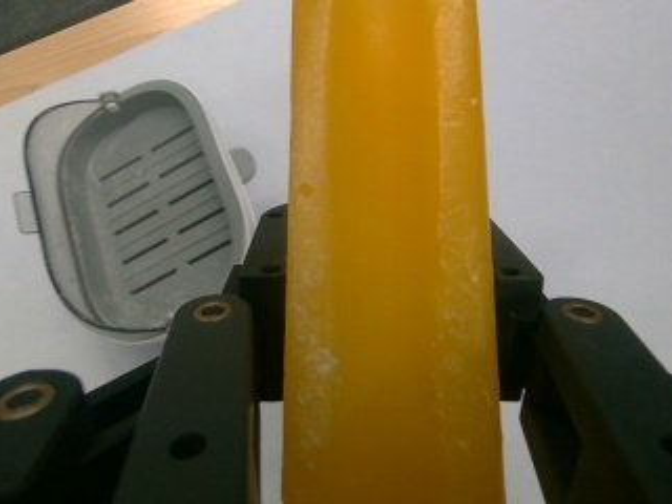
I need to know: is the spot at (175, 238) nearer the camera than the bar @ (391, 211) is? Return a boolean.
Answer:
False
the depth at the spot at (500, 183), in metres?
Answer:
About 0.261 metres
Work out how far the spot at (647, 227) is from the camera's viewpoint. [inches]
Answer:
About 9.9 inches
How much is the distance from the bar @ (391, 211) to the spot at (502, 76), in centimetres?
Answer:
About 25.3 centimetres
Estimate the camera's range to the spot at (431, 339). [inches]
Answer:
About 2.8 inches
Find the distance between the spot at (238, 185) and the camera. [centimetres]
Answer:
About 20.7 centimetres
